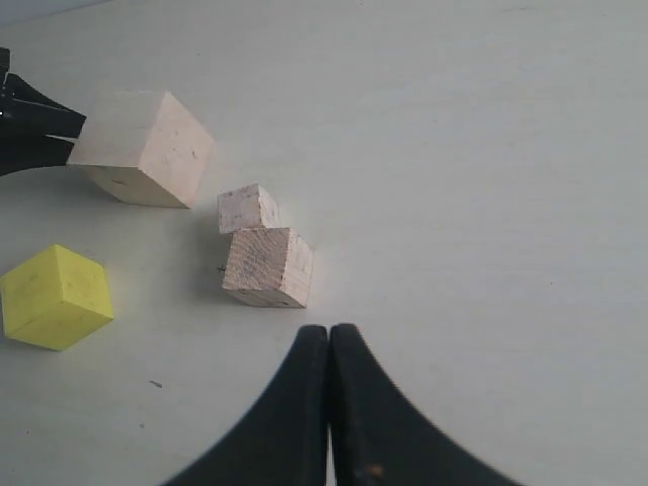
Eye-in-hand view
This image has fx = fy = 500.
1. If I poke the pale wooden cube at (143,147) on its right side, will it slide toward the centre of the photo?
A) no
B) yes
A)
2. Suppose a robot drags the large cube at (55,296) a little to the left. Relative to the image, is that toward the centre or away from the centre?
A) away from the centre
B) toward the centre
A)
3. Counting everything to the gripper's right as seen by the camera, is the pale wooden cube at (143,147) one of the things counted?
A) yes
B) no
B)
